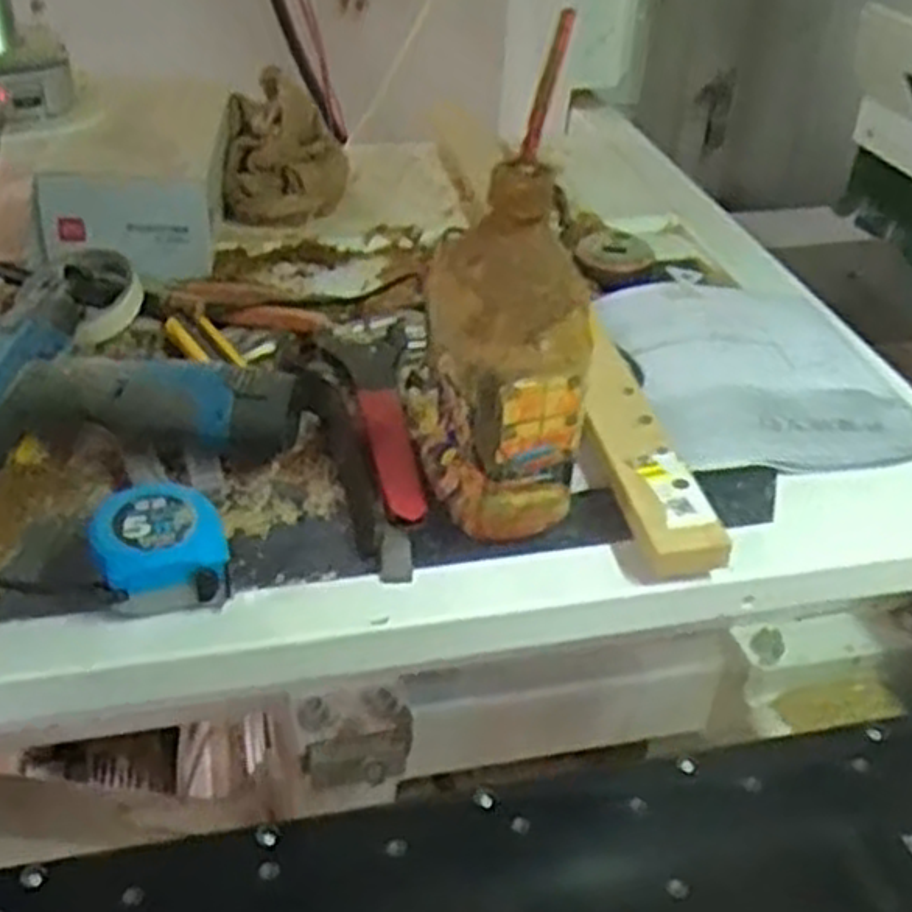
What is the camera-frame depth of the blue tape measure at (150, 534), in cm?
57.8
